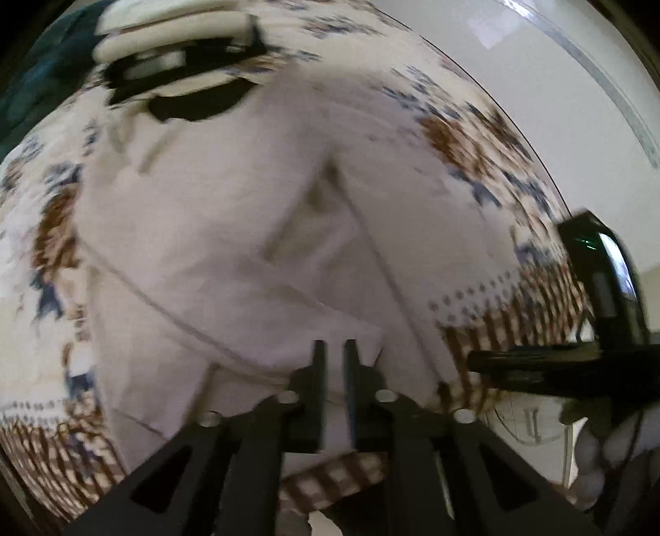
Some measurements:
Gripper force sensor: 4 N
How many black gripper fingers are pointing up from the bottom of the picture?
There are two black gripper fingers.
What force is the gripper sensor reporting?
4 N
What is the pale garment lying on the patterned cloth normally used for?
Wearing as clothing.
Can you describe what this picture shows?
A black two-fingered gripper is held over a pale, crumpled garment lying on a floral and checked cloth, with more folded fabric at the top and a black device at the right.
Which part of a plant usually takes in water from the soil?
The roots.
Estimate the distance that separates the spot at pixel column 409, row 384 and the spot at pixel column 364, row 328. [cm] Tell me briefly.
Close to 7.5 cm.
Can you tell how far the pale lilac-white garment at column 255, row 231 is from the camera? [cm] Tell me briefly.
23.4 cm.
